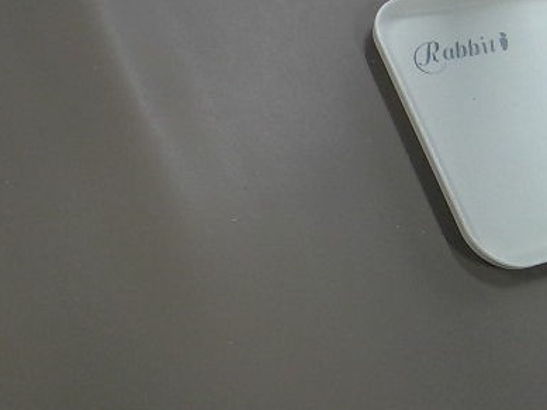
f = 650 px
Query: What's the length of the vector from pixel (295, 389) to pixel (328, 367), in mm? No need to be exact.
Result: 25
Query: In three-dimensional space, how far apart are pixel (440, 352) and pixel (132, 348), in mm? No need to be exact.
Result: 188
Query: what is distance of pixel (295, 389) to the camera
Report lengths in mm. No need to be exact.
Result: 378
